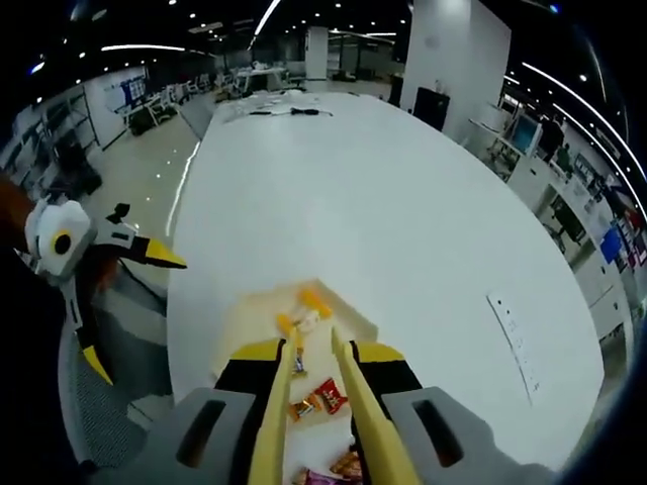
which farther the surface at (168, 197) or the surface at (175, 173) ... The surface at (175, 173)
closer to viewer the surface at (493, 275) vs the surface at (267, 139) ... The surface at (493, 275)
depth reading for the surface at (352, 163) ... 587 mm
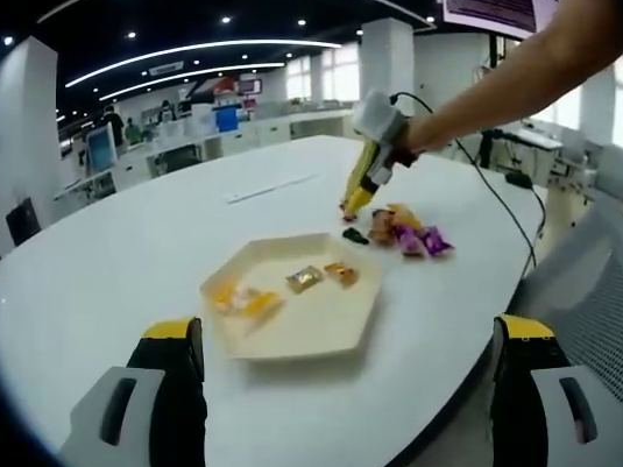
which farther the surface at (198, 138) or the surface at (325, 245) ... The surface at (198, 138)
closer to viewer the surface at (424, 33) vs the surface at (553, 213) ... The surface at (553, 213)
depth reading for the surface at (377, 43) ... 3590 mm
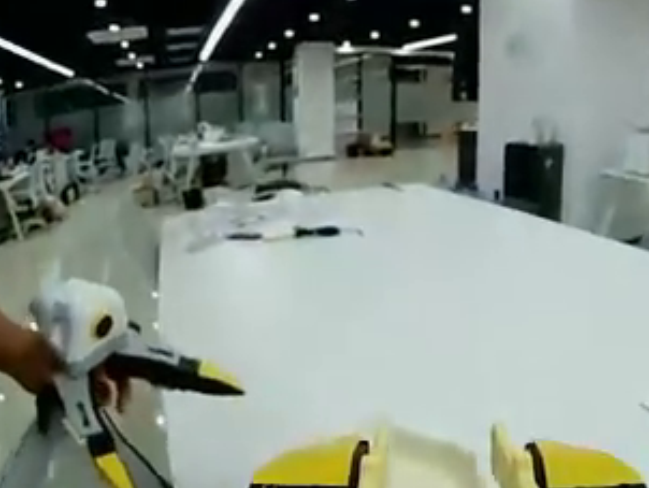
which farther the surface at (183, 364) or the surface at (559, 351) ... The surface at (559, 351)
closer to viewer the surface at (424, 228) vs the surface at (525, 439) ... The surface at (525, 439)
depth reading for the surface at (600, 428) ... 454 mm
